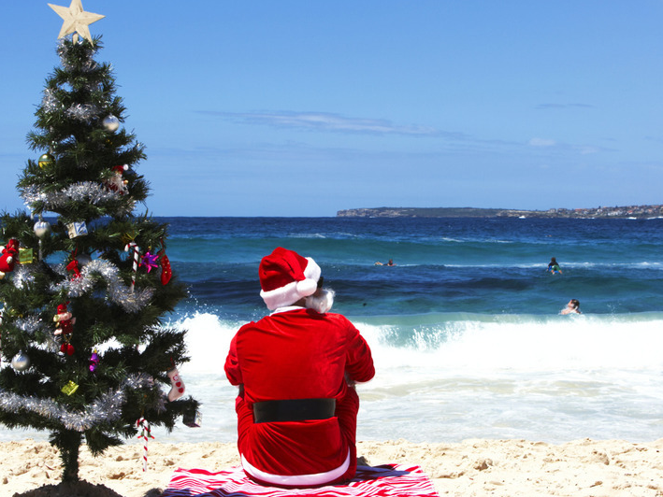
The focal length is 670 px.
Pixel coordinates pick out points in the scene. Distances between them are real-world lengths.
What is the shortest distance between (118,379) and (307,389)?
1006 mm

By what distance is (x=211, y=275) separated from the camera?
23288mm

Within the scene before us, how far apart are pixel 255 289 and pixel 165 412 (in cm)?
1623

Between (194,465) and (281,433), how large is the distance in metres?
2.11

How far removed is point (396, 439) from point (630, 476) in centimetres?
210

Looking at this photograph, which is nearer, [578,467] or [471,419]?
[578,467]

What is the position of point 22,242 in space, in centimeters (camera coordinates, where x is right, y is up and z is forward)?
(-168, 3, 360)

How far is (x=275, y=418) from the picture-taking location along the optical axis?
3.57 meters

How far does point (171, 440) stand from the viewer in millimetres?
6379

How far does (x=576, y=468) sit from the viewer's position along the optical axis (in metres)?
5.19

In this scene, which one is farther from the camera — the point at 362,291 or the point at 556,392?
the point at 362,291

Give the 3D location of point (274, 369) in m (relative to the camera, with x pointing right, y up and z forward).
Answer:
(-0.30, -0.64, 3.52)

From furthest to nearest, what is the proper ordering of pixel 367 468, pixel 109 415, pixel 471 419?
pixel 471 419
pixel 367 468
pixel 109 415

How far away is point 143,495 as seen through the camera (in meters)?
4.43

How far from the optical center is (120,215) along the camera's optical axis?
12.1ft

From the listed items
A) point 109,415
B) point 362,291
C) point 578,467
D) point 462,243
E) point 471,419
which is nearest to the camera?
point 109,415

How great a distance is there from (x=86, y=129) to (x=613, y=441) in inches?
201

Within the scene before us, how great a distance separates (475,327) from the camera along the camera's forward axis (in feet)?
40.3

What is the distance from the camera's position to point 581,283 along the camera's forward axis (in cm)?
2173

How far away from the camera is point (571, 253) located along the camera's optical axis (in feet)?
118

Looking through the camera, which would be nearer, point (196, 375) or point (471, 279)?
point (196, 375)

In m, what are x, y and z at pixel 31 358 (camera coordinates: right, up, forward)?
(-1.61, -0.59, 3.55)

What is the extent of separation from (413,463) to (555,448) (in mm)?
1350
